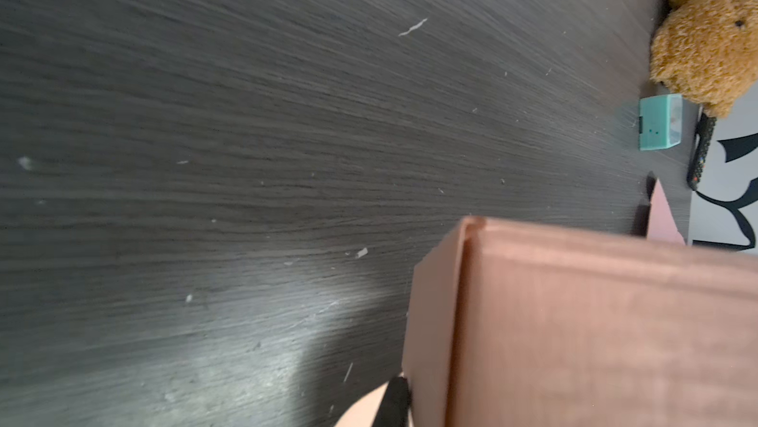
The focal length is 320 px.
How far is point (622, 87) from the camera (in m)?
0.363
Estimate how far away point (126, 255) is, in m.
0.108
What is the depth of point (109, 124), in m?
0.103
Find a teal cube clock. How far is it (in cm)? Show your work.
Position in the image: (660, 109)
Edges: (639, 122), (682, 122)
Apparent size = 682 - 639 = 43 px
True size ≈ 5.5 cm
Distance = focal length · true size / apparent size = 320 · 5.5 / 43 = 40.9 cm
